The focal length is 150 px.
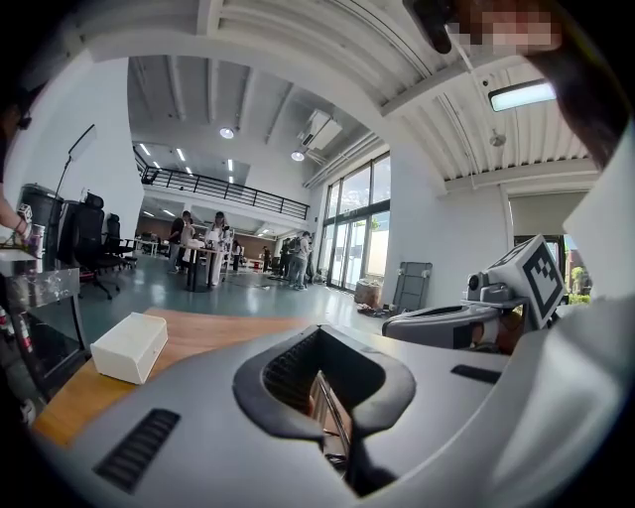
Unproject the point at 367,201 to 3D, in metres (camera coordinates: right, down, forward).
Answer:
(1.634, -1.714, 4.672)

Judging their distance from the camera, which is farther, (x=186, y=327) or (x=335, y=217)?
(x=335, y=217)

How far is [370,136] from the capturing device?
3882 mm

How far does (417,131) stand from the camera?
1446mm

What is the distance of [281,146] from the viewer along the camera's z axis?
5.981 meters

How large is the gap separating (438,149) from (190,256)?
4.499m

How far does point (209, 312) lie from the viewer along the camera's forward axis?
167.2cm

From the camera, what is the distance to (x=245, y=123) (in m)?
4.675

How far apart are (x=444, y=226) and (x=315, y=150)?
5657 millimetres

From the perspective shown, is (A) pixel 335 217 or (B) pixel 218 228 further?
(A) pixel 335 217

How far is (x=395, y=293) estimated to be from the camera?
292.3 cm

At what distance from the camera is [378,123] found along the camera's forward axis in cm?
129.6

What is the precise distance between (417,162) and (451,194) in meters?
1.225

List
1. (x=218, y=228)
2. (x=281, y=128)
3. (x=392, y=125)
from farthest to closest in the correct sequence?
(x=281, y=128) → (x=218, y=228) → (x=392, y=125)

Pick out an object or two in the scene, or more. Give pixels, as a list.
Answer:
- white box (130, 346)

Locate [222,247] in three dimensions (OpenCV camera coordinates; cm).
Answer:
(-204.6, -13.2, 290.5)

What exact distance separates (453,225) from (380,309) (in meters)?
2.196

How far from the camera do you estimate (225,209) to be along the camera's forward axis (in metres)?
5.468
